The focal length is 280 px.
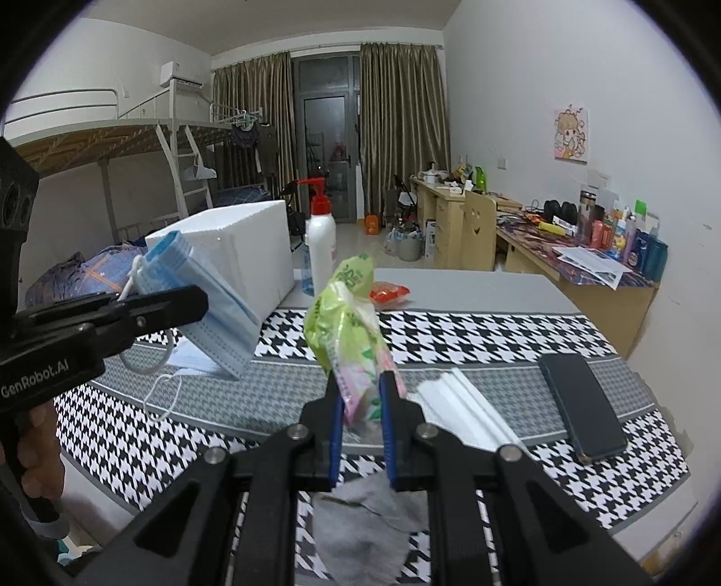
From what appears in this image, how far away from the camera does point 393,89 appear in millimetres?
2804

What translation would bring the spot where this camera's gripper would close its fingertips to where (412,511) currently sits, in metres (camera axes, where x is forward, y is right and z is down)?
(0.030, 0.036, 0.113)

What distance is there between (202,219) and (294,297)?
216 mm

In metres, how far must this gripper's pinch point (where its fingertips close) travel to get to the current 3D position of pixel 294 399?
0.172

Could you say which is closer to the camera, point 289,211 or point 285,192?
point 285,192

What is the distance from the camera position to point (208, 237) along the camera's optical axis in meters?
0.290

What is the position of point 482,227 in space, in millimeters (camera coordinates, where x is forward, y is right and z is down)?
(1036, 504, -328)

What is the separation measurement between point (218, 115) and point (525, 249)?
13.655 feet

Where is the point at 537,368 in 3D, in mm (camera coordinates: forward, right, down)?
(295, 226, 78)

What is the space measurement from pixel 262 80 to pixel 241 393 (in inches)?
166.41

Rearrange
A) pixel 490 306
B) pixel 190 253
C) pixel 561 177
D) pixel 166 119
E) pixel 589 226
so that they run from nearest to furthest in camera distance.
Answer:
pixel 190 253 → pixel 490 306 → pixel 589 226 → pixel 561 177 → pixel 166 119

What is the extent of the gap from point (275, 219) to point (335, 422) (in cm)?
38.3

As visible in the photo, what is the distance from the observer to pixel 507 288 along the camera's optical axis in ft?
1.581

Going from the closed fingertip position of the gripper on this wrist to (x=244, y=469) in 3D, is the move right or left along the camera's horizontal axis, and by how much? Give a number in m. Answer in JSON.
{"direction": "left", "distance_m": 0.034}

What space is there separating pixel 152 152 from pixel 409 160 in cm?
323.3

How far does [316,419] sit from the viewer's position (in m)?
0.086

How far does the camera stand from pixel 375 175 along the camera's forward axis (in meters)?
3.406

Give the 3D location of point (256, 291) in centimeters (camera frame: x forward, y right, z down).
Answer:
(37.0, -14.7, -2.1)

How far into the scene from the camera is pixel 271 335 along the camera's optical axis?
0.374 metres

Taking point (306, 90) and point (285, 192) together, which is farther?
point (306, 90)

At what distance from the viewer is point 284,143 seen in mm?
3219

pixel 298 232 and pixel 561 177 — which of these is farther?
pixel 298 232

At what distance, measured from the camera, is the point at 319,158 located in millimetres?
3519

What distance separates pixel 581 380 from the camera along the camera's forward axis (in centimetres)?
24.6

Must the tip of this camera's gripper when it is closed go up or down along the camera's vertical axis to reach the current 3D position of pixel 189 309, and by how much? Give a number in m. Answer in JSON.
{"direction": "up", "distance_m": 0.035}

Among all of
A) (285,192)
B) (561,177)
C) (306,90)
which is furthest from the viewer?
(306,90)

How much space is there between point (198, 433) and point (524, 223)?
1254 mm
